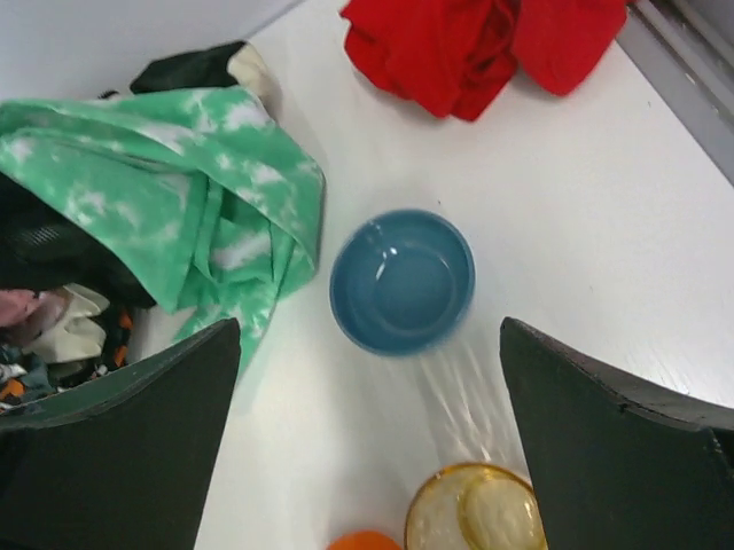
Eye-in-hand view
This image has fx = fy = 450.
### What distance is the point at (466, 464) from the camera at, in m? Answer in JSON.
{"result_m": 0.326}

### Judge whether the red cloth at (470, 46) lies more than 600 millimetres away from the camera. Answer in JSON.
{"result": false}

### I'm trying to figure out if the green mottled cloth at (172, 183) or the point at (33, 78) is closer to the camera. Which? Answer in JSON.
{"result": "green mottled cloth at (172, 183)"}

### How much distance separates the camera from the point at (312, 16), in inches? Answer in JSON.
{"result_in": 22.5}

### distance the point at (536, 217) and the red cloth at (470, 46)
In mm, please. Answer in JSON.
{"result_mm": 160}

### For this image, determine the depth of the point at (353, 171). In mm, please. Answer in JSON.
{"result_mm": 462}

